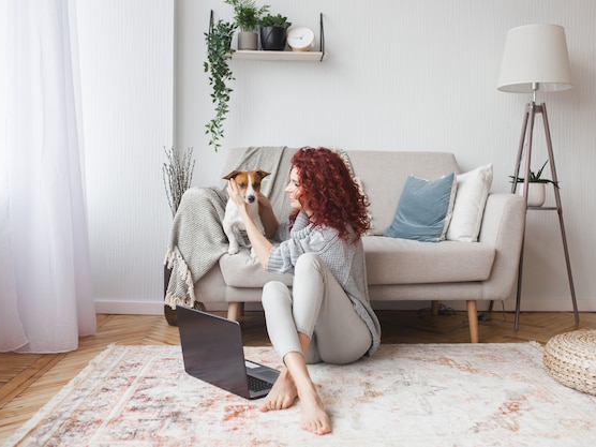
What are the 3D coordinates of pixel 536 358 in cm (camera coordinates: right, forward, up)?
(93, 225, -53)

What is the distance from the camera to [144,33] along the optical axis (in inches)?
123

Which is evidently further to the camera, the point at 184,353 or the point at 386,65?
the point at 386,65

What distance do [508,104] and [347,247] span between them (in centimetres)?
191

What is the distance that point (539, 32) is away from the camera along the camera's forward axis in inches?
114

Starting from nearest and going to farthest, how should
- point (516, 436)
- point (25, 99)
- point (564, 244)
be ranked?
point (516, 436)
point (25, 99)
point (564, 244)

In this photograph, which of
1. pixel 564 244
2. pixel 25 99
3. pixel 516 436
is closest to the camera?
pixel 516 436

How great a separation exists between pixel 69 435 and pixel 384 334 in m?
1.61

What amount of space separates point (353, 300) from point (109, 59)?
203 cm

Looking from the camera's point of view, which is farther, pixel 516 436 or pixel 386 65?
pixel 386 65

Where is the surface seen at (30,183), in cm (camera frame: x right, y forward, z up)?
(-109, 236, 16)

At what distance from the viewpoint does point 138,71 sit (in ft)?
10.3

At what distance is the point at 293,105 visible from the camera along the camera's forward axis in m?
3.28

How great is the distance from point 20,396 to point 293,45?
2.17 meters

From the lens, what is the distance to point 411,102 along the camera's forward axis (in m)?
3.31

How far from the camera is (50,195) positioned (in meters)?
2.37

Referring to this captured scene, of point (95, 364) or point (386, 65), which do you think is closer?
point (95, 364)

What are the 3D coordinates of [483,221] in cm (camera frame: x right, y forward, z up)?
(85, 263, 1)

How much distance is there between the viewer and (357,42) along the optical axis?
329cm

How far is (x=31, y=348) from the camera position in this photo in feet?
7.70

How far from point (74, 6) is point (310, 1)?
1251 millimetres

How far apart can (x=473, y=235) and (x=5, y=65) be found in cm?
209

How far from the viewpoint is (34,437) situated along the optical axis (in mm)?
1481
